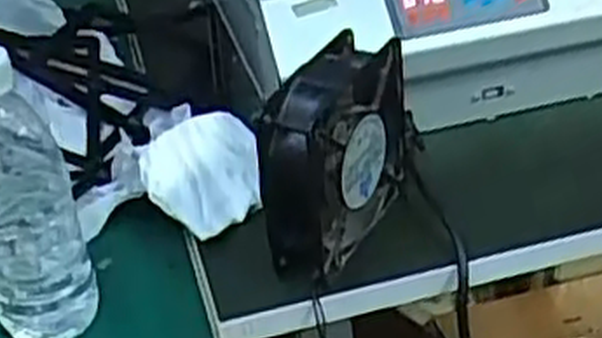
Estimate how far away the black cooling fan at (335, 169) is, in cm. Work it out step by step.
Edges: (327, 43), (348, 261)
True size ≈ 13.8 cm
Apparent size = √((348 − 327)² + (261 − 43)²) = 219 px
Focal length ≈ 990 px
Distance from the camera = focal length × true size / apparent size = 990 × 13.8 / 219 = 62.4 cm
